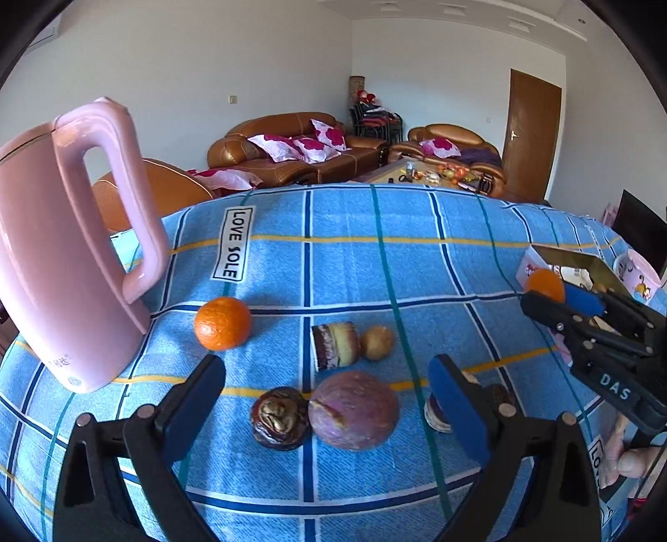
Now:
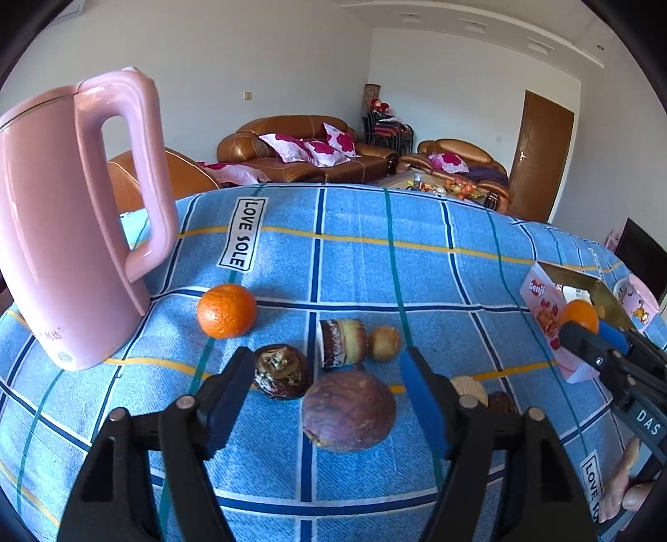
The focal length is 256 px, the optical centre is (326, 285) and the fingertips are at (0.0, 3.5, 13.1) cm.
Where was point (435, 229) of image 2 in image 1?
[425, 221]
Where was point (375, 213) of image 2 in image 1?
[363, 211]
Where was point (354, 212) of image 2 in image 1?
[341, 212]
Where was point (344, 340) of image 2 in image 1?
[335, 343]
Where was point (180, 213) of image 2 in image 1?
[169, 231]
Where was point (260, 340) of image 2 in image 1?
[257, 348]
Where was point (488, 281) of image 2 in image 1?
[482, 269]
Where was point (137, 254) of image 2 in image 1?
[132, 276]
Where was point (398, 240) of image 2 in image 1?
[387, 236]
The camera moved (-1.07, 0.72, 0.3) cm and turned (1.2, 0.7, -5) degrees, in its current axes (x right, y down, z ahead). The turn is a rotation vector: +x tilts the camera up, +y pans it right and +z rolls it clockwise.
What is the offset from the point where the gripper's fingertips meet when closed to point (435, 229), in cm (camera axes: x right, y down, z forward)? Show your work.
Match in image 1: (425, 221)
Lens distortion: small
With the camera's turn undone = (425, 221) rotated by (-1.2, -0.7, 5) degrees = (426, 236)
Disparity in x = 426 - 435 = -9 px, too small to triangulate
Estimated depth ~ 28.1 cm
Right of the camera ~ 13.1 cm
Down from the camera ~ -6.7 cm
Offset = (right, down, depth) - fingertips = (13.1, -6.7, 28.1) - (0.0, 3.5, 13.1) = (13.1, -10.2, 15.0) cm
Between the fingers? no
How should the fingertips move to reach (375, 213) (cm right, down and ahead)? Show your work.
Match in image 1: (363, 211)
Lens distortion: small
With the camera's turn undone = (363, 211) rotated by (-1.2, -0.7, 5) degrees = (366, 220)
Disparity in x = 366 - 375 = -9 px, too small to triangulate
Estimated depth ~ 28.0 cm
Right of the camera ~ 5.7 cm
Down from the camera ~ -8.2 cm
Offset = (right, down, depth) - fingertips = (5.7, -8.2, 28.0) - (0.0, 3.5, 13.1) = (5.7, -11.7, 14.9) cm
Between the fingers? no
